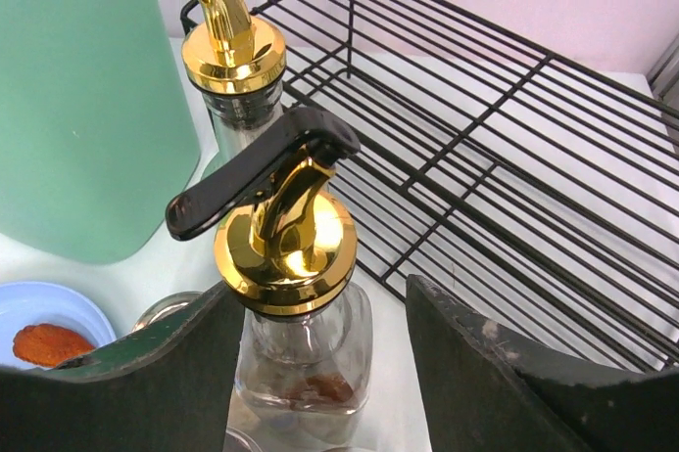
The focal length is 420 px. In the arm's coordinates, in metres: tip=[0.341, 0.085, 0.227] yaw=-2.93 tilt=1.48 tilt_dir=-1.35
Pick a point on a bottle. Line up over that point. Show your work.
Bottle: at (286, 234)
Where the gripper would land: (335, 411)
Offset right in the image ≈ -0.006 m
Offset up in the image ≈ -0.017 m, after correcting for the viewing angle (in raw pixels, the point is above the landing spot)
Image right, in the arm's axes = (cos(yaw), sin(yaw)) = (cos(-2.93), sin(-2.93)) = (-0.978, -0.210)
Image up, in the arm's axes = (-sin(yaw), cos(yaw)) = (0.210, -0.978)
Move = offset right · image right + offset up · image up = -0.006 · (-0.978, -0.210) + (-0.017) · (0.210, -0.978) = (0.002, 0.018) m
Target = tip + move = (0.341, 0.085) + (0.002, 0.018) = (0.343, 0.103) m
Length of the move = √(0.002² + 0.018²) = 0.018 m
Lined up before moving (within 0.02 m)? 0.018 < 0.02, so yes
